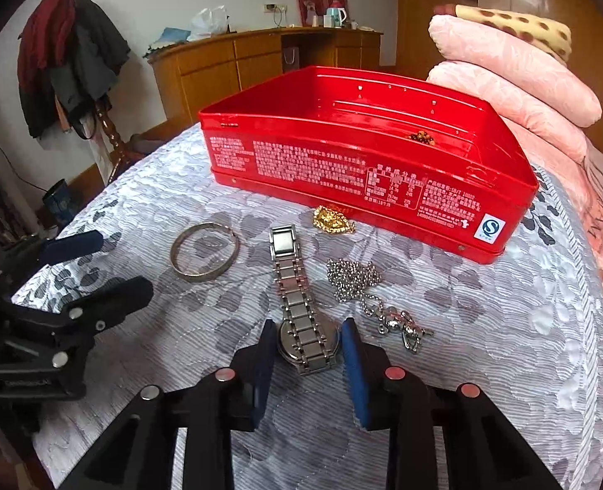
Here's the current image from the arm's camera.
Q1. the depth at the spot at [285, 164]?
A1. Approximately 16.7 centimetres.

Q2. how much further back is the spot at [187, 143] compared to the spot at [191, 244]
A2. Approximately 12.3 centimetres.

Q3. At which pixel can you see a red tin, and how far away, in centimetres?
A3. [351, 164], 14.4 centimetres

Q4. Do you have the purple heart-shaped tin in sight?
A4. No.

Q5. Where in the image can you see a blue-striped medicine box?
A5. No blue-striped medicine box in this image.

